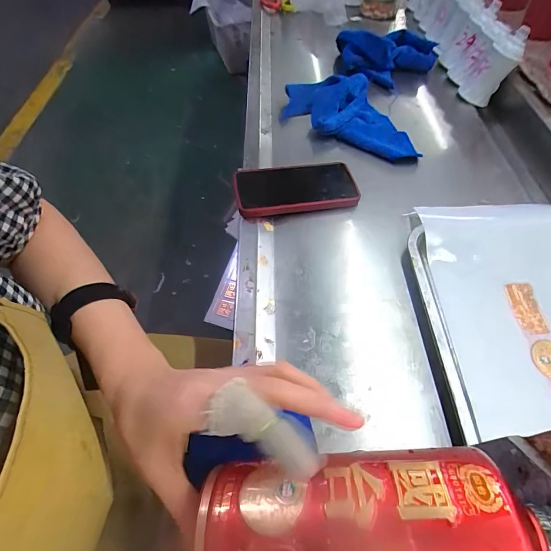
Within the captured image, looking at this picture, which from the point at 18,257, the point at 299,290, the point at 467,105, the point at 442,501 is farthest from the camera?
the point at 467,105

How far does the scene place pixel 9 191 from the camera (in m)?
0.271

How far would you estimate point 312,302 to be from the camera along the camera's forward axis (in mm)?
385

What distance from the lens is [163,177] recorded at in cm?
175.8

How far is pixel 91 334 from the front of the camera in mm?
274

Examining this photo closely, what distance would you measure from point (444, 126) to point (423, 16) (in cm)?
38.8

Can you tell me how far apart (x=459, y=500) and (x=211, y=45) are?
2.409 meters

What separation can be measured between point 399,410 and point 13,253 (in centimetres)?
38.2

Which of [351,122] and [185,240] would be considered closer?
[351,122]

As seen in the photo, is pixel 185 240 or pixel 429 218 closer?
pixel 429 218

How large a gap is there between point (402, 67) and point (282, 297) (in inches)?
24.75

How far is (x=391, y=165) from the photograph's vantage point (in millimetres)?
531

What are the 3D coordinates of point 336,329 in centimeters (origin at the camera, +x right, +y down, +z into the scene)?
(6.6, 5.8, 36.4)

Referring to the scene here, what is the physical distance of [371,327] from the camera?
367mm

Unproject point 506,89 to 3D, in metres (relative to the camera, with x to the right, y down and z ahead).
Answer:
(0.427, -0.343, 0.624)

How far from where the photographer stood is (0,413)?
18.0 centimetres

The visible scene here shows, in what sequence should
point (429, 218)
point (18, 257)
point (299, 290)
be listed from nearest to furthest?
point (18, 257)
point (299, 290)
point (429, 218)

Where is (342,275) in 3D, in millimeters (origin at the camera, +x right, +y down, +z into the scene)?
(81, 0, 408)

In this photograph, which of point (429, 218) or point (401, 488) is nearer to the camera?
point (401, 488)

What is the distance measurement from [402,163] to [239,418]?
0.482 meters

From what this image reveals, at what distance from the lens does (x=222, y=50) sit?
6.340 feet

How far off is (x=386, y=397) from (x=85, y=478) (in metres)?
0.254

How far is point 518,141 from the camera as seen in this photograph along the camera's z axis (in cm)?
57.3
